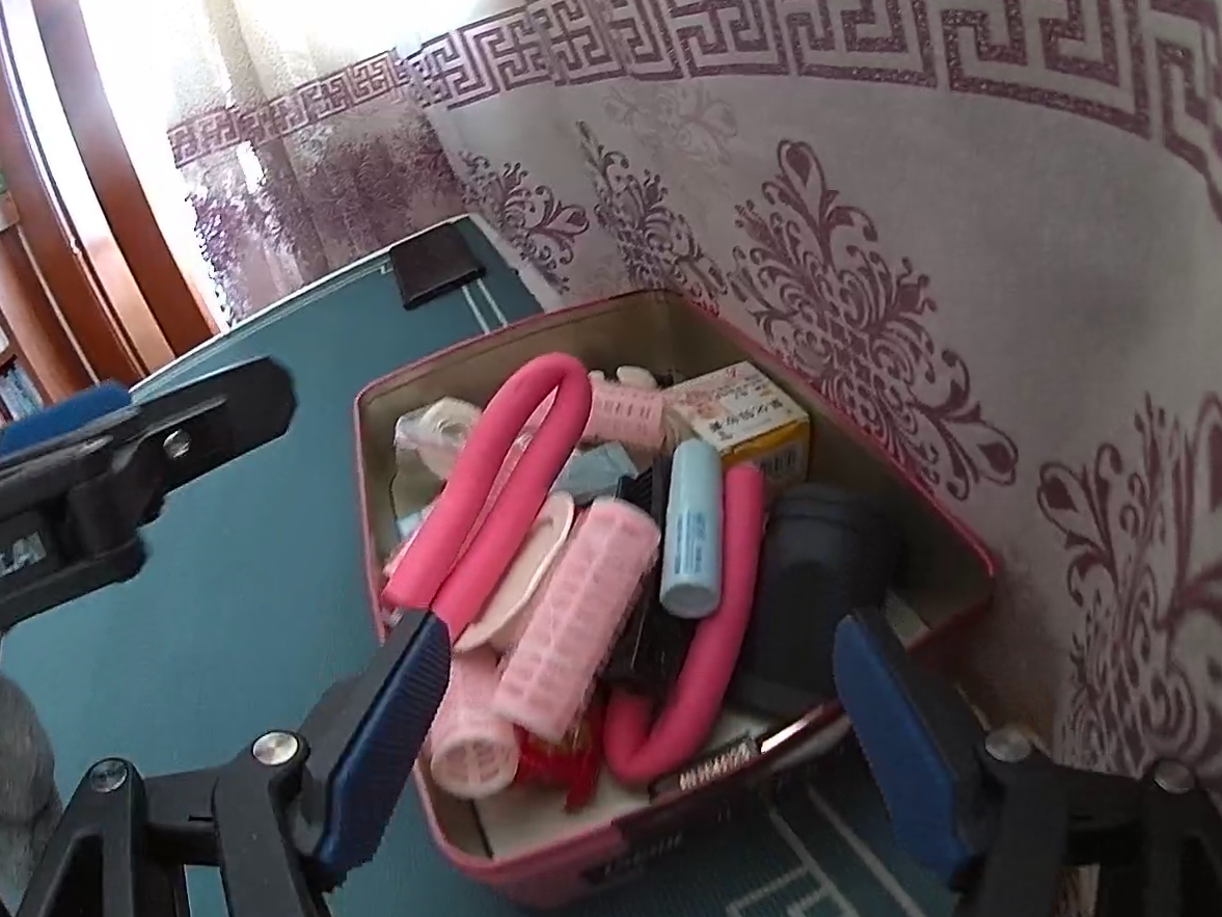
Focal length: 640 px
How much is the width of the pink foam roller near [592, 587] in mm?
24 mm
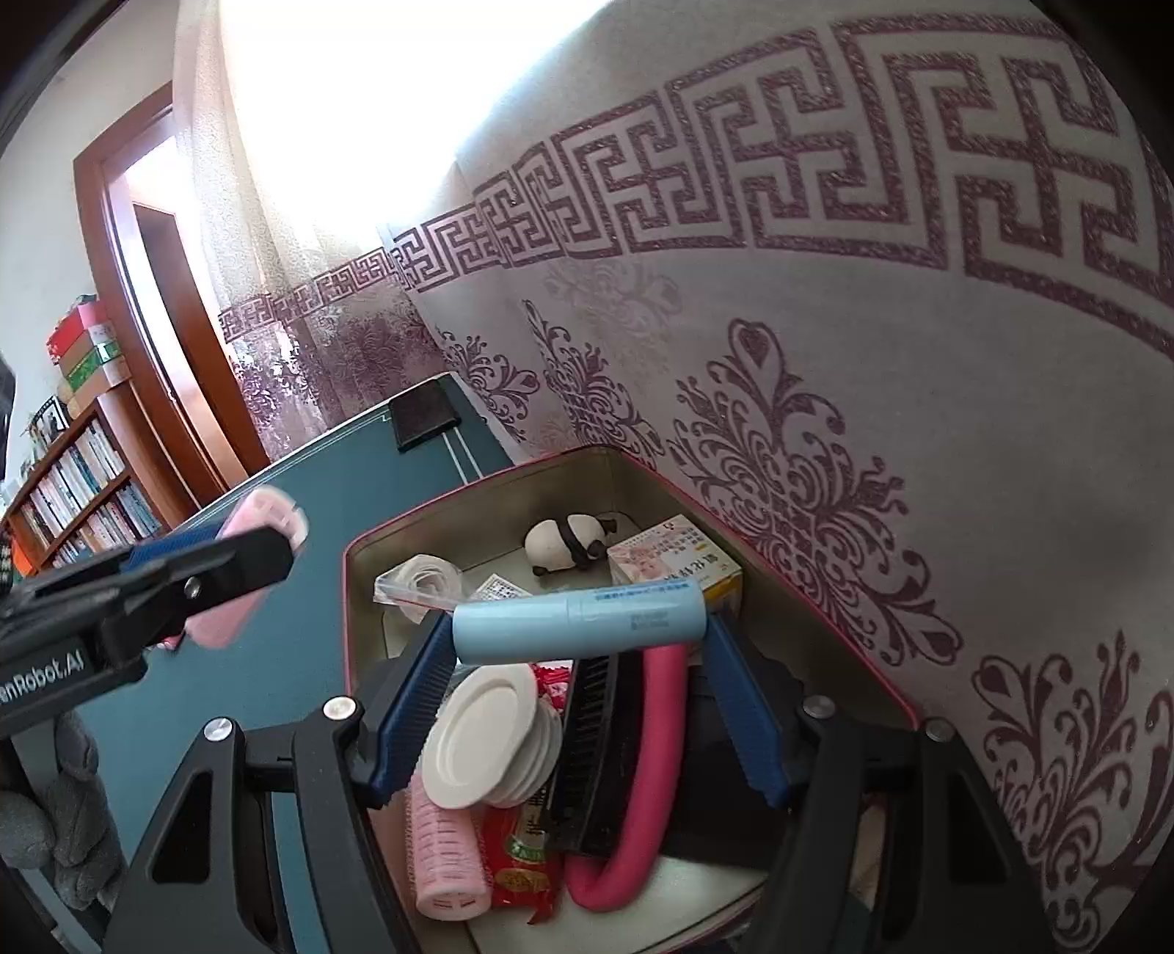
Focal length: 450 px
How much is the width of the small white toy near [569, 541] in mm?
30 mm
